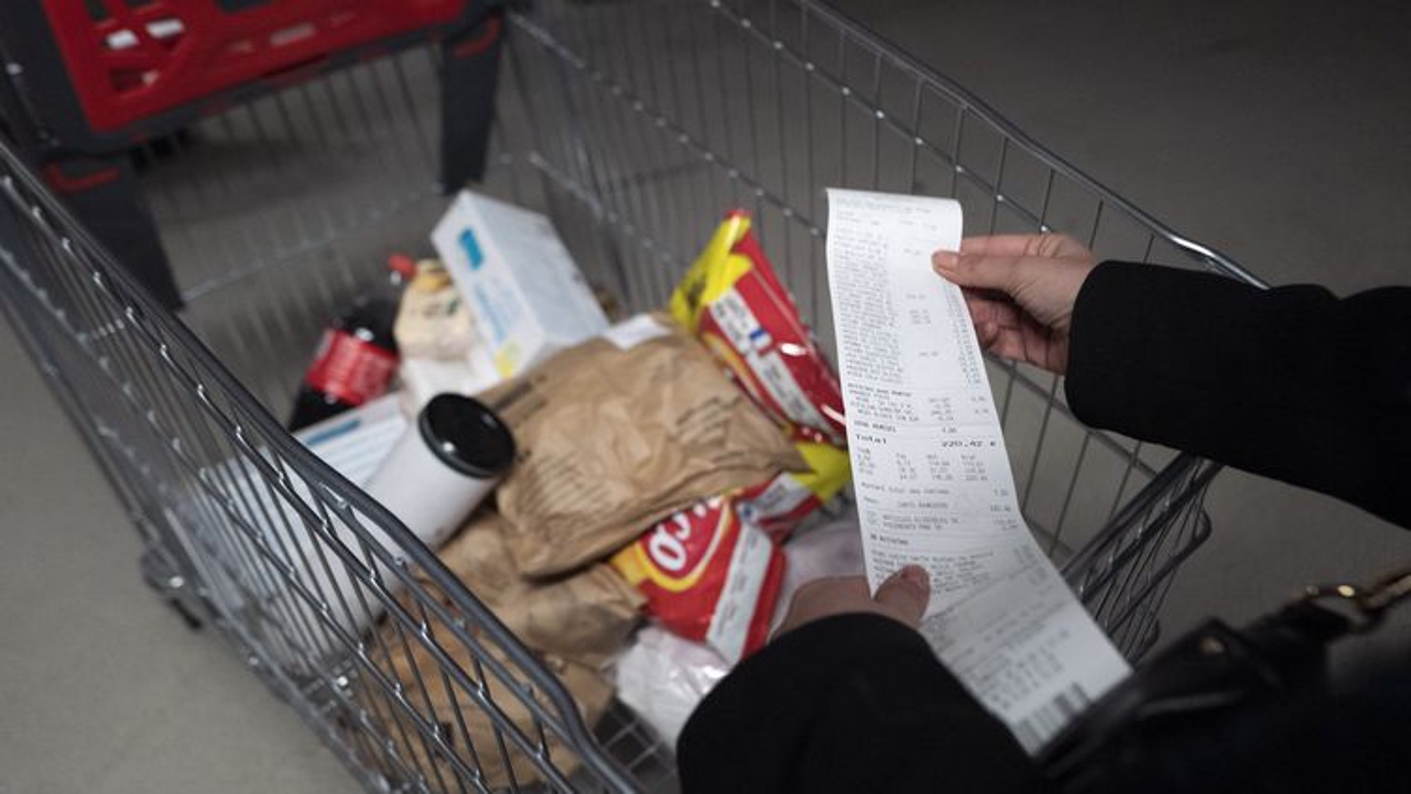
### Which would the camera see as farther away: the snack bag seen at column 758, row 333 or the dark cola bottle?
dark cola bottle

### Is the gap between the camera and the cardboard box seen at column 515, row 282 smaller than 1.4 metres? True or false?
False

### How far does the grocery item in cart seen at column 623, row 445 lie from the point of view of this shot in metres?
1.57

### Identify whichever of the black plastic lid and the receipt seen at column 946, row 472 lies farther from the camera.
black plastic lid

### How far does the camera sit from the surface at column 533, row 12 in metres?
1.86

### Estimate depth: the surface at column 1049, row 276. Use metres.
1.36

### In terms of distance to the camera, which is greater: the surface at column 1391, row 310 or the surface at column 691, row 479?
surface at column 691, row 479

